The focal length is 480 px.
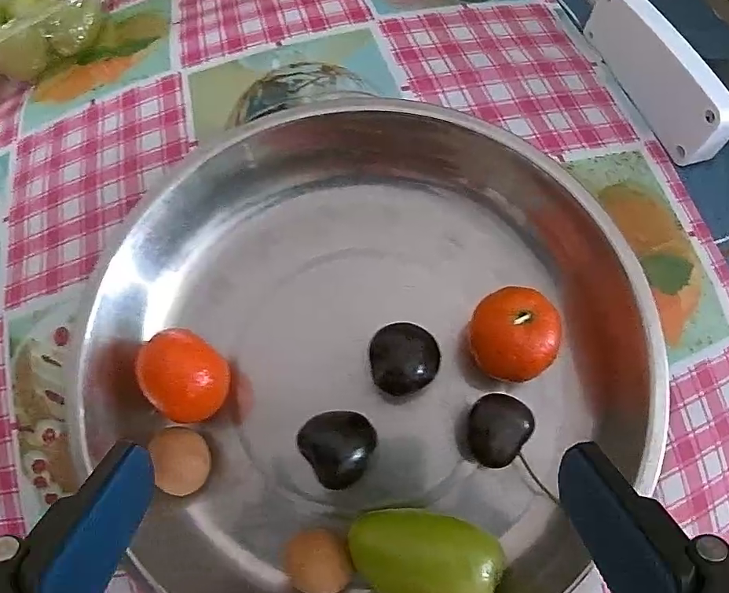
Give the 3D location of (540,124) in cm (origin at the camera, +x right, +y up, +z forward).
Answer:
(9.4, 9.2, 23.4)

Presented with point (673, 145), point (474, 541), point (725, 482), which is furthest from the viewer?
point (673, 145)

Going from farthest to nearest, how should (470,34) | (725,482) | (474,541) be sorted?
(470,34) > (725,482) > (474,541)

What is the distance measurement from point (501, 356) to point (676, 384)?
96mm

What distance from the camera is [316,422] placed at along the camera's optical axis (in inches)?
6.55

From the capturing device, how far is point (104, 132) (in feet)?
0.785

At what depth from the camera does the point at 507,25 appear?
0.856 feet

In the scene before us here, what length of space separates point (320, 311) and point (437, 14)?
204 millimetres

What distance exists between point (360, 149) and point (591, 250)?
0.109 meters

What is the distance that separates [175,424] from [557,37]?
1.006ft

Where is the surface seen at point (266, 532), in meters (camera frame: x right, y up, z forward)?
(-0.038, -0.091, 0.168)

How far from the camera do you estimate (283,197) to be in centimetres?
21.2

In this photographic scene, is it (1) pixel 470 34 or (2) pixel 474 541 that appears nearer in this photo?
(2) pixel 474 541

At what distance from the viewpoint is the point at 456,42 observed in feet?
0.837

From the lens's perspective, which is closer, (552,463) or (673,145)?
(552,463)

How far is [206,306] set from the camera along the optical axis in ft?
0.656

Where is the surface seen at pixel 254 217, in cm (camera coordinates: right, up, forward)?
(-4.9, 3.6, 21.0)

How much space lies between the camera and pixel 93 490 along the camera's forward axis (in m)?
0.079

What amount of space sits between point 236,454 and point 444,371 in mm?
90

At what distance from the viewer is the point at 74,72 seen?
0.855 feet

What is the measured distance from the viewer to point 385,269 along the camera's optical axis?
20.6 cm

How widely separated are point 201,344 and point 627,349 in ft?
0.532

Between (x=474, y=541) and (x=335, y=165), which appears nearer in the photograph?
(x=474, y=541)
